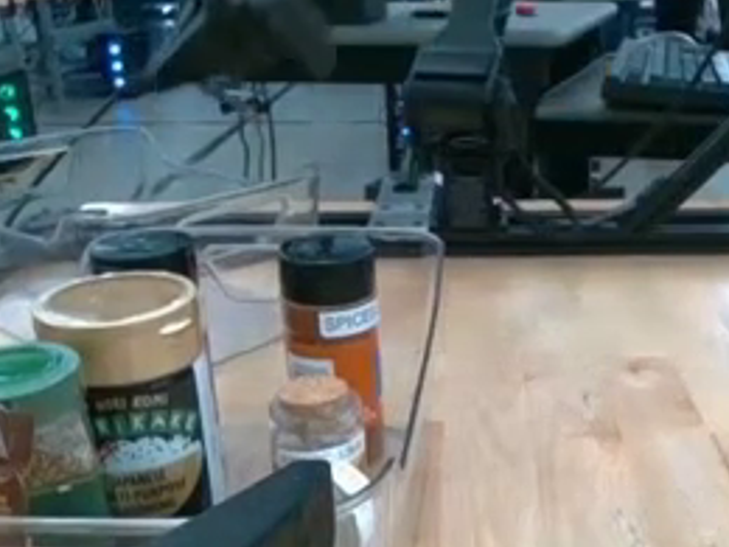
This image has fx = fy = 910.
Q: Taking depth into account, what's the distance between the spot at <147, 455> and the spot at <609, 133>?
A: 77 centimeters
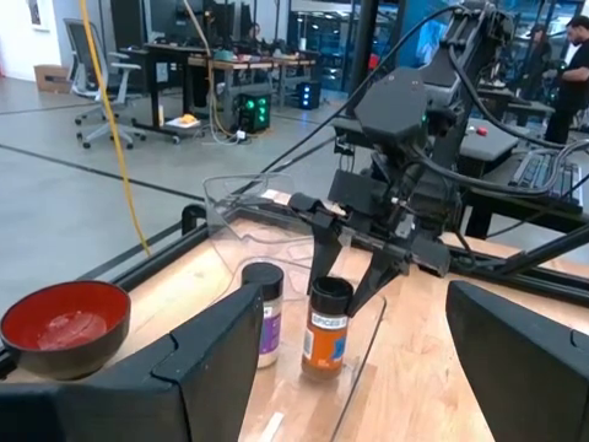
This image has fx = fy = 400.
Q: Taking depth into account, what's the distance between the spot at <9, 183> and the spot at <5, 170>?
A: 30 centimeters
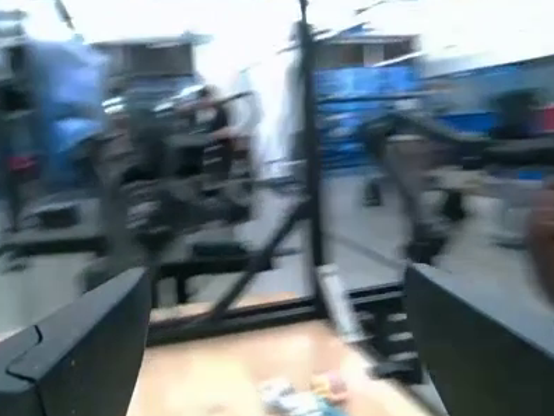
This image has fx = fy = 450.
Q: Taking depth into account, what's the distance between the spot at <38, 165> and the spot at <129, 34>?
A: 402 centimeters
